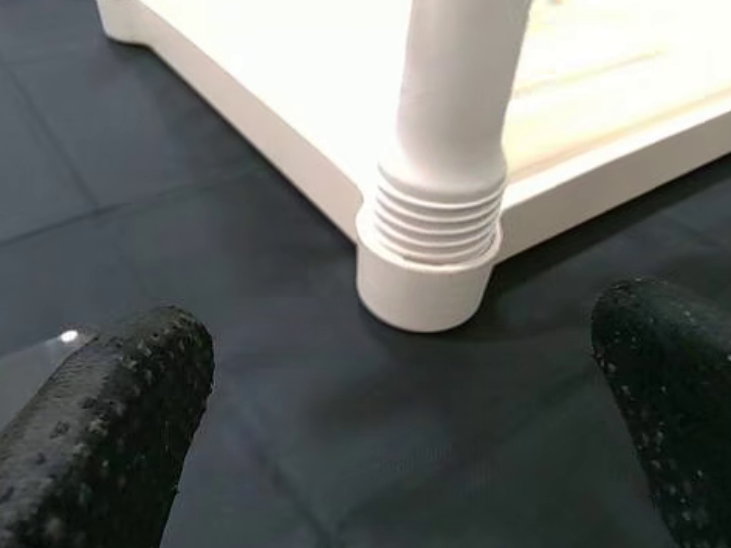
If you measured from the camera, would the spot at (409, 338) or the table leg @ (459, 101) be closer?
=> the table leg @ (459, 101)
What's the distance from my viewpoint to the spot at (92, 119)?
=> 32.9 centimeters
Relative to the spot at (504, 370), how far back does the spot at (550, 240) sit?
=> 5.5 centimeters
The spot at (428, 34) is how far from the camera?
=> 17.3 centimeters
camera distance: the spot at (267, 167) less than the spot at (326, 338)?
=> nope
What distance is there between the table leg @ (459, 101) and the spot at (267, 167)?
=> 14.3 centimeters
